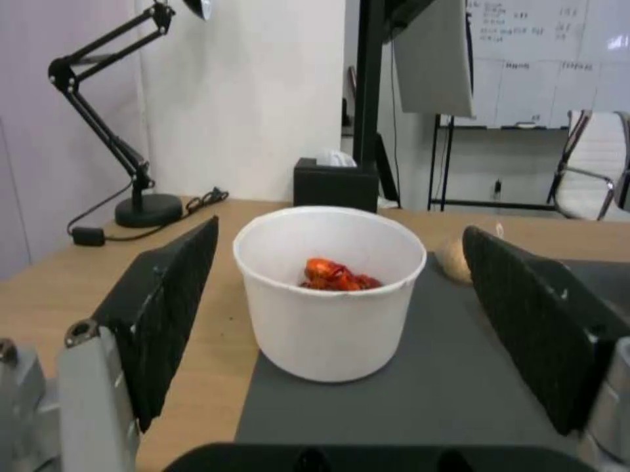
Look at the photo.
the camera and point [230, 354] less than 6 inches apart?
No
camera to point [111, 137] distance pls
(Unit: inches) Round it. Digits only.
27
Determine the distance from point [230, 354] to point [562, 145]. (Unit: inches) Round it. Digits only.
137
